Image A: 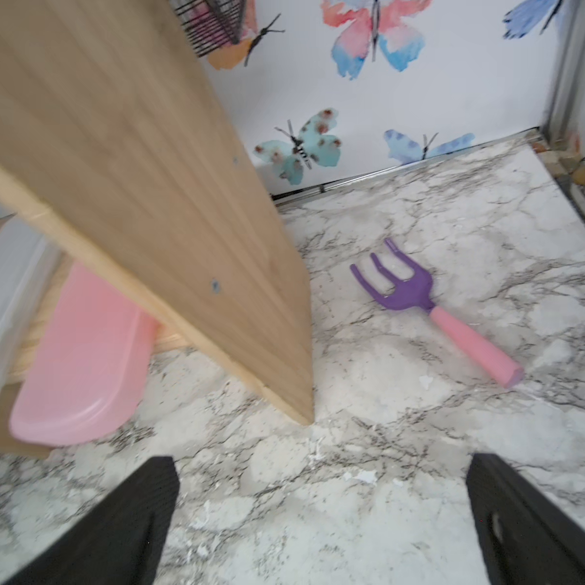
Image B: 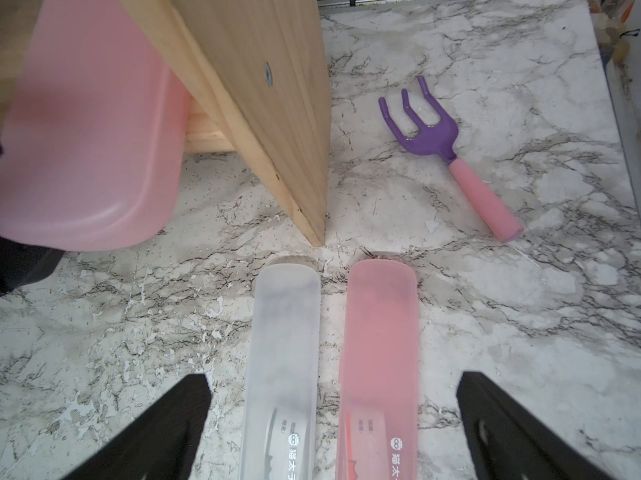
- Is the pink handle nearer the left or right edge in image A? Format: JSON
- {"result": "right"}
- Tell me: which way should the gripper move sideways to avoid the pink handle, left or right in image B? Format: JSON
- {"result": "left"}
